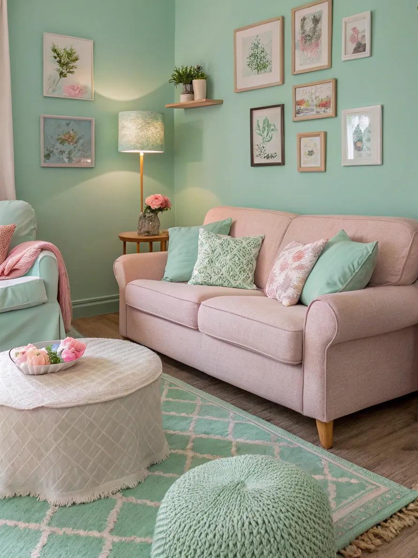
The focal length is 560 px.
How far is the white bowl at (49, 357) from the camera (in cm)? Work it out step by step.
Edges: (11, 361), (86, 347)
Actual size ≈ 28.1 cm
Size in pixels = √((86 - 11)² + (361 - 347)²) = 76 px
Distance = focal length · actual size / size in pixels = 560 · 28.1 / 76 = 207.1 cm
